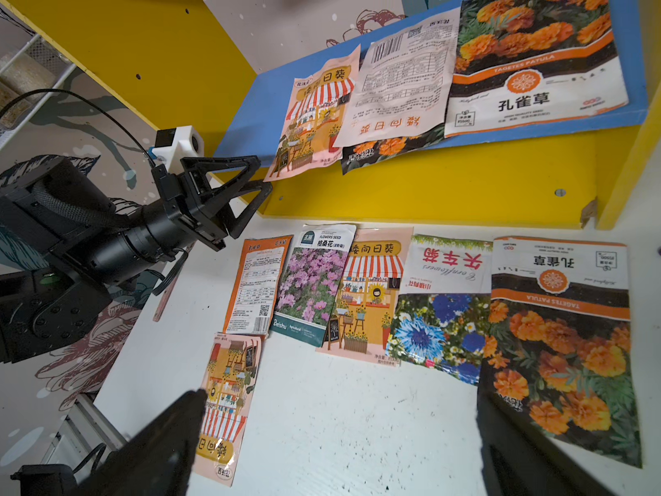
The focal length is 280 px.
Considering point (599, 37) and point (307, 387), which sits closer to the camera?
point (599, 37)

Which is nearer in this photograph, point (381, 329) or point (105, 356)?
point (381, 329)

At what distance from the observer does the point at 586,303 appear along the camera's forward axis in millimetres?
255

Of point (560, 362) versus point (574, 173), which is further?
point (574, 173)

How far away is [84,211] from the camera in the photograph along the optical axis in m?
0.264

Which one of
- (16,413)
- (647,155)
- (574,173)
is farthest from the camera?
(16,413)

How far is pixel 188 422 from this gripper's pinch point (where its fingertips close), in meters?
0.048

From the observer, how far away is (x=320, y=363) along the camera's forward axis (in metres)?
0.365

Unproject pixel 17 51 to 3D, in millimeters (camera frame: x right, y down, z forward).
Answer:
(-477, -280, 433)

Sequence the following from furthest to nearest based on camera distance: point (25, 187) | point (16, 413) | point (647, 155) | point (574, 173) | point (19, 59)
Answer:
point (16, 413)
point (19, 59)
point (574, 173)
point (25, 187)
point (647, 155)

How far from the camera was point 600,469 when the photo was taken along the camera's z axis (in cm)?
21.1

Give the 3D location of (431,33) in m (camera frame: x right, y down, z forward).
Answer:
(0.110, -0.218, 0.298)

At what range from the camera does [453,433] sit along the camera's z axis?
266mm

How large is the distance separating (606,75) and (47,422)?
960mm

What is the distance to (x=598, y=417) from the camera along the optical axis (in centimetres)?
21.9

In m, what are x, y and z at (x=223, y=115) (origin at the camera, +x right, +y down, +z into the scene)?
(-0.176, -0.205, 0.463)

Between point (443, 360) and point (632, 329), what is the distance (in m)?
0.159

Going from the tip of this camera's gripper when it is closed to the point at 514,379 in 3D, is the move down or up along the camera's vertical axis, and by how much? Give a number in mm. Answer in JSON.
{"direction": "down", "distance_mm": 63}

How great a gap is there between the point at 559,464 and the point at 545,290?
0.880ft

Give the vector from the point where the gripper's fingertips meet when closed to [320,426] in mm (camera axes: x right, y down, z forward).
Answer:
(-13, 147, 236)

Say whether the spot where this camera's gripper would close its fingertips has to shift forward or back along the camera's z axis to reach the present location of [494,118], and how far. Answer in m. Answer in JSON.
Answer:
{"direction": "forward", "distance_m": 0.122}

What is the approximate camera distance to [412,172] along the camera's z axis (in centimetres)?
40.9

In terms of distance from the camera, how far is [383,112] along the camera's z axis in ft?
0.915

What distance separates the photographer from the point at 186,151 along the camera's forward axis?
0.342 metres

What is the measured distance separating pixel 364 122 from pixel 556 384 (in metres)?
0.287

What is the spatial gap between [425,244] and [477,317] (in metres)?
0.102

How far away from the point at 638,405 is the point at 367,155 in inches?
11.59
